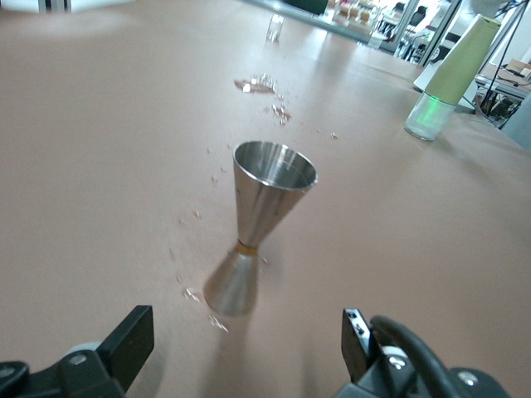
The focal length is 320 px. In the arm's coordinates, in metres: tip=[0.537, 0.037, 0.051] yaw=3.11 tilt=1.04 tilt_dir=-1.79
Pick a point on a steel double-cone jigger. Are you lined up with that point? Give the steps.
Steel double-cone jigger: pixel (263, 215)
Spot straight below the gripper: (226, 373)
Error right in the picture ≈ -0.002 m
Error up in the picture ≈ 0.040 m
Picture right, in the arm's axes = (cos(yaw), sin(yaw)) = (cos(3.11), sin(3.11)) = (-1.000, 0.032)
Picture up, in the arm's axes = (-sin(yaw), cos(yaw)) = (-0.032, -1.000)
Move = error right * picture right + error up * picture up = -0.002 * (-1.000, 0.032) + 0.040 * (-0.032, -1.000) = (0.001, -0.040) m
New position = tip + move = (0.537, 0.037) + (0.001, -0.040) = (0.538, -0.003) m
Length of the move = sqrt(0.001^2 + (-0.040)^2) = 0.040 m
Lined up (within 0.02 m)? 0.040 >= 0.02, so no
